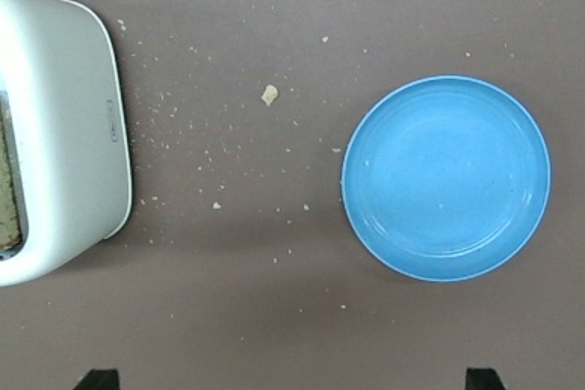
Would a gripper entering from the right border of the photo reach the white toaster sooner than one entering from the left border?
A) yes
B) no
B
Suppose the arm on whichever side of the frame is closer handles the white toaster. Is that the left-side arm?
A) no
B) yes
B
